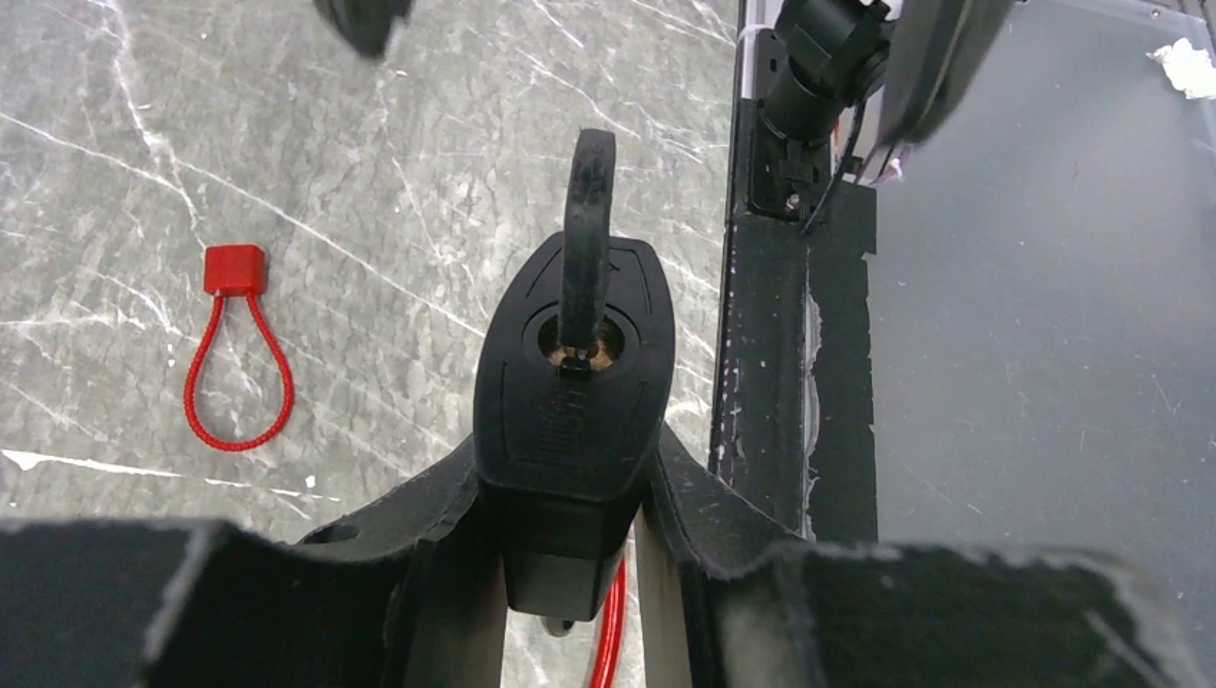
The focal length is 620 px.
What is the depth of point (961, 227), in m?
0.54
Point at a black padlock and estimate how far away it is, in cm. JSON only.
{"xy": [575, 366], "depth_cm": 9.0}
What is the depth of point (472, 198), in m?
0.47
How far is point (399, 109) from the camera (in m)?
0.49
